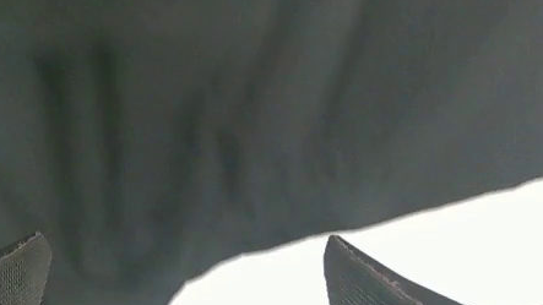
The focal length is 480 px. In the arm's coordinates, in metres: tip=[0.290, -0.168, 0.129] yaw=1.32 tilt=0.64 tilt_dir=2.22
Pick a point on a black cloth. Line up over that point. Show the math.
Black cloth: at (175, 81)
Going straight down, the gripper lands at: (96, 138)
Gap right in the image: about 0.044 m
Gap up in the image: about 0.027 m
Image right, in the arm's axes = (cos(yaw), sin(yaw)) = (cos(1.32), sin(1.32)) = (0.248, 0.969)
Image up, in the arm's axes = (-sin(yaw), cos(yaw)) = (-0.969, 0.248)
Move = gap right * image right + gap up * image up = 0.044 * (0.248, 0.969) + 0.027 * (-0.969, 0.248) = (-0.015, 0.049) m
New position = tip + move = (0.290, -0.168) + (-0.015, 0.049) = (0.275, -0.119) m
Distance to move = sqrt((-0.015)^2 + 0.049^2) = 0.051 m
Lined up before moving (within 0.02 m)? 0.051 >= 0.02, so no
